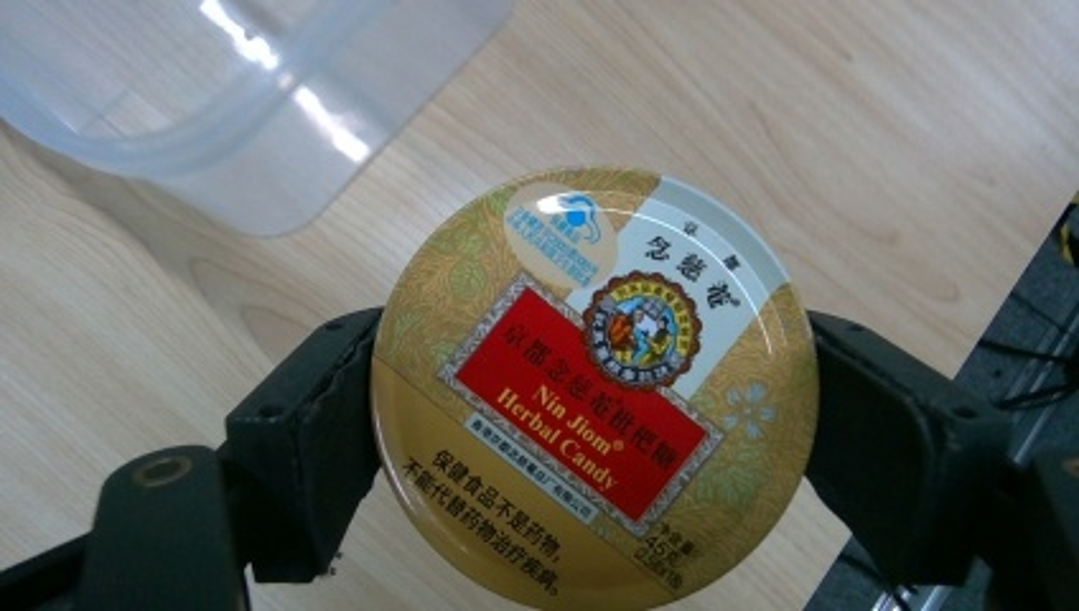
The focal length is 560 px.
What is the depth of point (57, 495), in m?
0.208
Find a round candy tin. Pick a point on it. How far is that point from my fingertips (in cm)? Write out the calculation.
Where the fingertips would meet: at (582, 337), depth ≈ 11.2 cm
Round candy tin: at (594, 365), depth ≈ 7.8 cm
Forward = object depth − fingertip depth = 7.8 − 11.2 = -3.4 cm
Right of the fingertips ≈ -0.1 cm
Down from the fingertips ≈ 0.2 cm
Distance = √(forward² + right² + down²) = √((-3.4)² + (-0.1)² + 0.2²) = 3.4 cm
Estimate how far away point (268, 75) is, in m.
0.237
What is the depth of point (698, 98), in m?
0.264
